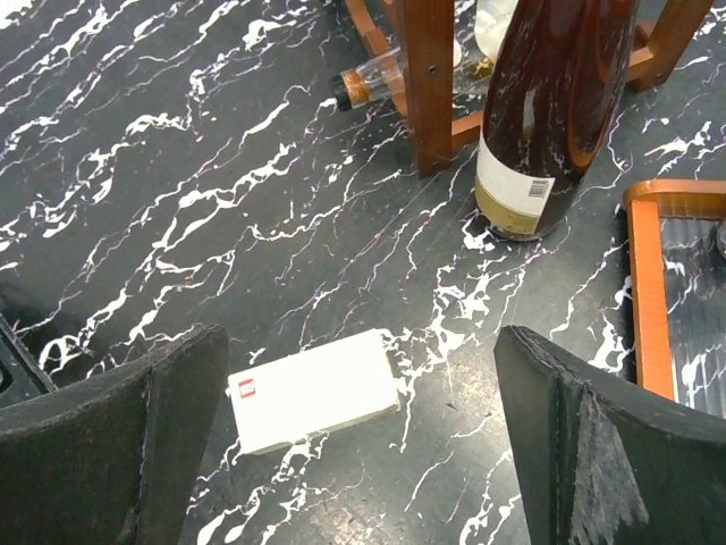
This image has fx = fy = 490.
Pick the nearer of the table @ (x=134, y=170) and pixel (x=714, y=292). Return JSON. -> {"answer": "pixel (x=714, y=292)"}
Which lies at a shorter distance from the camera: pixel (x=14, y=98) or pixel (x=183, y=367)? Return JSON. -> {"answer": "pixel (x=183, y=367)"}
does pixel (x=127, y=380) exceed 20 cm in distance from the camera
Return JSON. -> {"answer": false}
